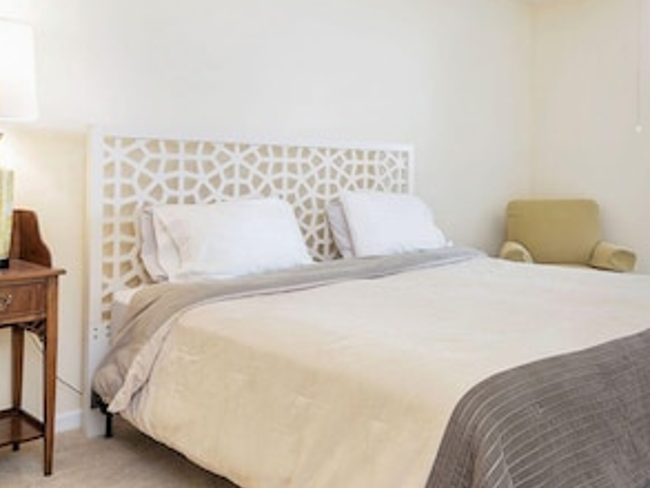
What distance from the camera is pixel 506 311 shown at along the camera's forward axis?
2176mm

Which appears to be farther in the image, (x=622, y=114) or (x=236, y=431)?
(x=622, y=114)

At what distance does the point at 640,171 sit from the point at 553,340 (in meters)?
3.15

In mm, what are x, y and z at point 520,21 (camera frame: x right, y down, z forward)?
(1589, -1813, 4913)

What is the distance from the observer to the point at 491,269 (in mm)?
3050

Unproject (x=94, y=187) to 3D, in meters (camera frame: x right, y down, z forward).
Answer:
(-0.95, -0.25, 2.93)

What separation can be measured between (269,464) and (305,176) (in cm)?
201

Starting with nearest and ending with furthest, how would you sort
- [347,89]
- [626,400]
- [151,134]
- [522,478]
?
[522,478]
[626,400]
[151,134]
[347,89]

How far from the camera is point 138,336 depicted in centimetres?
257

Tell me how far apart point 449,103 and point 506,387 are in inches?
131

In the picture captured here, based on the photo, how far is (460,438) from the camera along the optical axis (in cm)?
136

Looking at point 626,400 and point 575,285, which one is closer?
point 626,400

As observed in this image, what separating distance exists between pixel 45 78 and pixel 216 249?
1.00m

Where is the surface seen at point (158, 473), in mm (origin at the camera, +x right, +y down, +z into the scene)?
(-574, 824, 2540)

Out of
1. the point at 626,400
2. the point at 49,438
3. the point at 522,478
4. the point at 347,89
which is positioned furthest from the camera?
the point at 347,89

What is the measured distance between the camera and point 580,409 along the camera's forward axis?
1.52 metres

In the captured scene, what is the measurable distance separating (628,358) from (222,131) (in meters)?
2.31

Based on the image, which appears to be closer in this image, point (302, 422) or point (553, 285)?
point (302, 422)

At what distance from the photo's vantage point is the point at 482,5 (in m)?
4.61

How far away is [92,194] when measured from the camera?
2920 mm

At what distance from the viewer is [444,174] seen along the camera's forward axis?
4.49 metres

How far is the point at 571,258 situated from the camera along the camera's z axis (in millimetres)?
4331

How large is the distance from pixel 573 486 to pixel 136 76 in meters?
2.54
